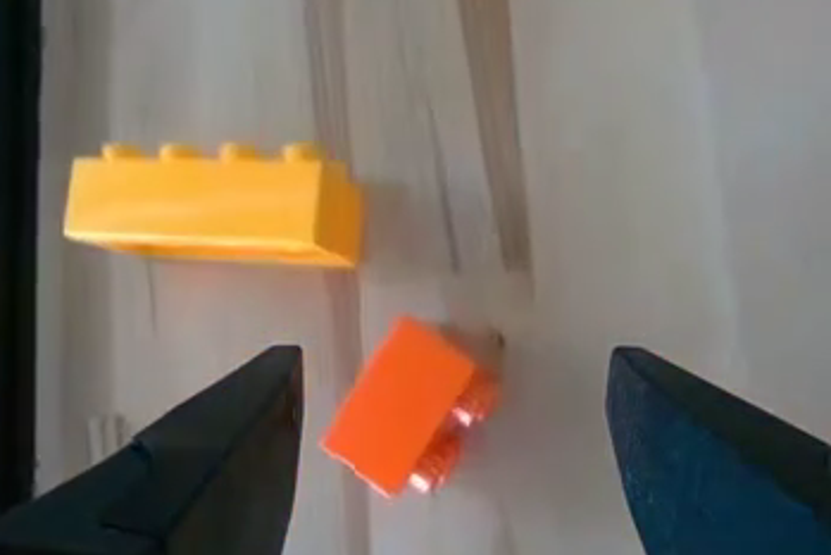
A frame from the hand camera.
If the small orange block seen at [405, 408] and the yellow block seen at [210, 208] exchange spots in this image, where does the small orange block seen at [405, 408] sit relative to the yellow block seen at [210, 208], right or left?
left
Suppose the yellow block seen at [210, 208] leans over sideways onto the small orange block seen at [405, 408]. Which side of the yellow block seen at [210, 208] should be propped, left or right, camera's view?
right
